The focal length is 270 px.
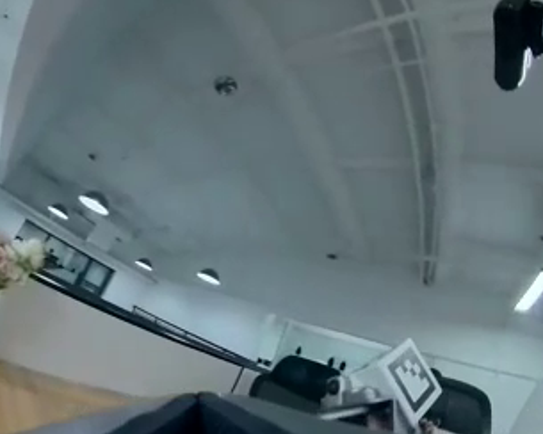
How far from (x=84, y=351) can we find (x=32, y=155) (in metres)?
6.016

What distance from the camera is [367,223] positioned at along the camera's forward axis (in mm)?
4172

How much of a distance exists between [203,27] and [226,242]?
4220mm

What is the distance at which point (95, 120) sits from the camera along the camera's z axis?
11.619 feet

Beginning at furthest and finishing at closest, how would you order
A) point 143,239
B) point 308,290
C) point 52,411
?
1. point 143,239
2. point 308,290
3. point 52,411

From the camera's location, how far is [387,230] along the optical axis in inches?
163.73

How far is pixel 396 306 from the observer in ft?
16.066

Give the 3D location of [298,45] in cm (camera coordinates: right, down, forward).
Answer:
(30.5, -155.7, 236.6)

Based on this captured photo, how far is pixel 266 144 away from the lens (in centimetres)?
346.0

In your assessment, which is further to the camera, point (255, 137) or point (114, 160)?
point (114, 160)

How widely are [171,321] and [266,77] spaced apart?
5.441 metres

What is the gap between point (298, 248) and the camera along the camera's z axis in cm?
537.6

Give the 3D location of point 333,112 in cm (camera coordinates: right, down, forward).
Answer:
(67.3, -108.7, 287.8)

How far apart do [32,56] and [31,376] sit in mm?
1988

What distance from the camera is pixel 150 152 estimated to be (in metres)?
3.991

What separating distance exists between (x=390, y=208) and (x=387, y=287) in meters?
2.002

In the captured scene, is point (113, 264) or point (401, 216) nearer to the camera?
point (401, 216)

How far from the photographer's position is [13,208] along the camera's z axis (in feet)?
13.305

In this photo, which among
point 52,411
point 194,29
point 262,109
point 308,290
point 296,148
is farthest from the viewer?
point 308,290

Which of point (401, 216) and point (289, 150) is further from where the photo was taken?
point (401, 216)

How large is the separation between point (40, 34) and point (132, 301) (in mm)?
5972

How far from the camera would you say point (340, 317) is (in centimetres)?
510.6

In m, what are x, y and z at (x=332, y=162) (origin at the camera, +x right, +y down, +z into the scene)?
(0.753, -0.672, 3.450)
